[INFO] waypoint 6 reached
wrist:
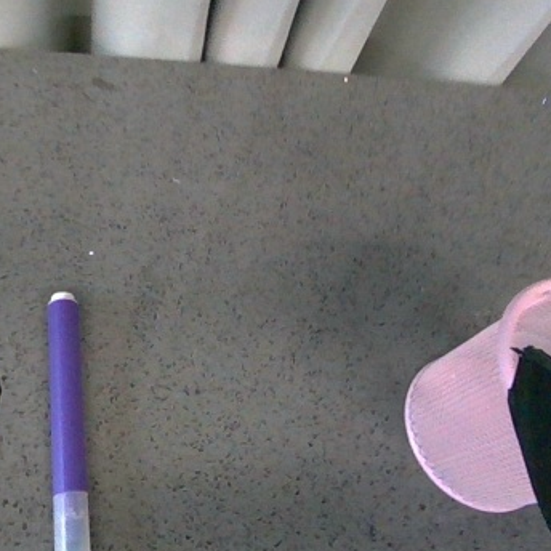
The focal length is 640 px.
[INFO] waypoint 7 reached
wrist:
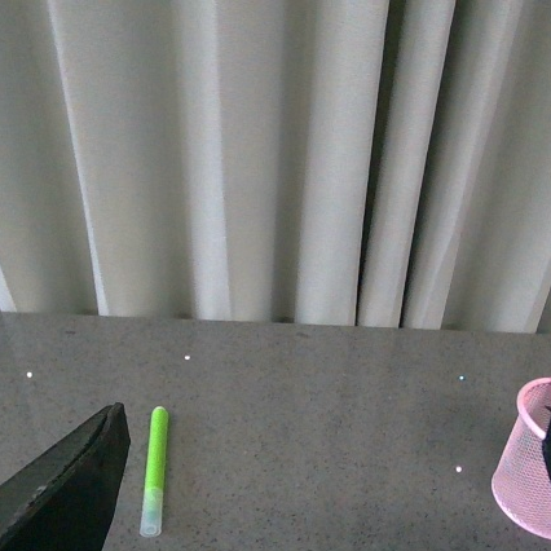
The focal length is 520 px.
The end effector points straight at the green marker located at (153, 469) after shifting 119 mm left and 257 mm down.
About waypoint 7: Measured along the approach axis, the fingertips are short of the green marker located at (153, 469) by 235 mm.
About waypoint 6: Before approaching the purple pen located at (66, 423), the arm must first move 67 mm left and 152 mm down.
